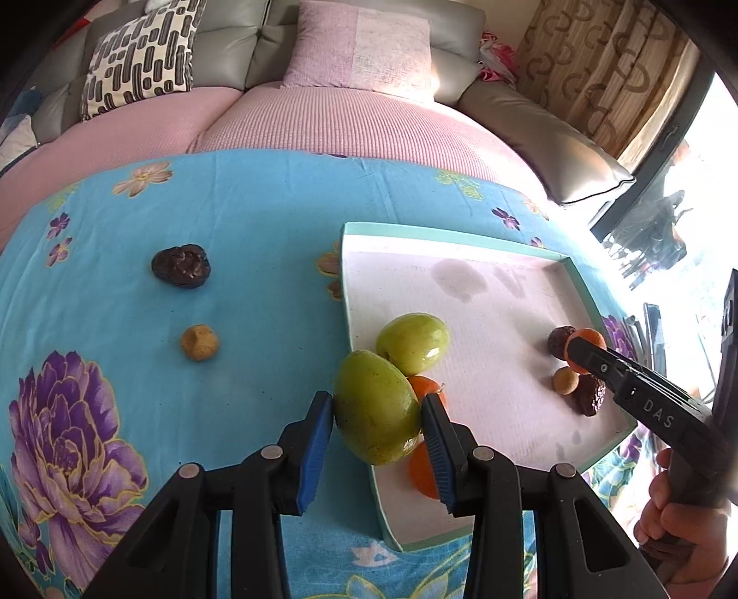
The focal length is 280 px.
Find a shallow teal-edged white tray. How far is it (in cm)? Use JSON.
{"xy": [501, 296], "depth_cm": 25.8}
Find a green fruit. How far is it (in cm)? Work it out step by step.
Location: (375, 404)
Edges: (336, 424), (412, 388)
Size in the image = √((412 - 336)² + (424 - 388)²) = 84 px
Physical size ≈ 3.5 cm
Depth = focal length × physical size / size in the image = 280 × 3.5 / 84 = 11.7 cm
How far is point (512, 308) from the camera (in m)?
0.255
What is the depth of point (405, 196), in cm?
30.6
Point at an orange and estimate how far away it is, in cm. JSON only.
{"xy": [593, 335], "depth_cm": 16.2}
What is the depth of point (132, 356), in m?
0.144
